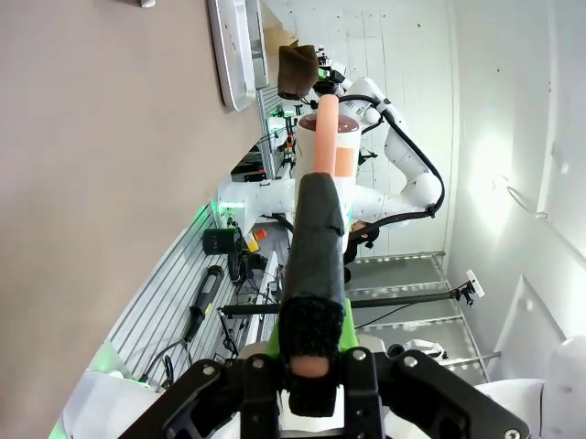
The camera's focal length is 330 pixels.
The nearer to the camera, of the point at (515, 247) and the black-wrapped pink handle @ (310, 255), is the black-wrapped pink handle @ (310, 255).
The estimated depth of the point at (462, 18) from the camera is ten feet.
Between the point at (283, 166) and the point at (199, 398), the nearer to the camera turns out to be the point at (199, 398).
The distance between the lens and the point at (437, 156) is thirteen feet.
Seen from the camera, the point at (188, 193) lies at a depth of two feet.
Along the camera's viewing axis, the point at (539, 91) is seven feet out.
